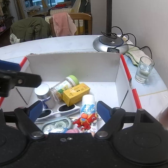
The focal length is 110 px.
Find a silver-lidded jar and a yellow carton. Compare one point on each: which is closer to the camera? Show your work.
Silver-lidded jar: pixel (44, 94), depth: about 25.1 cm
Yellow carton: pixel (76, 94), depth: about 27.7 cm
Compare the depths: 25.1 < 27.7
Closer: silver-lidded jar
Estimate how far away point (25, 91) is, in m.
0.304
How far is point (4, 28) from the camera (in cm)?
327.4
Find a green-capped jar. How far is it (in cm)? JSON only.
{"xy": [64, 86], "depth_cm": 29.7}
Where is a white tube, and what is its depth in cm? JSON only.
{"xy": [88, 104], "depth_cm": 26.0}
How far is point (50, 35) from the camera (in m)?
1.234
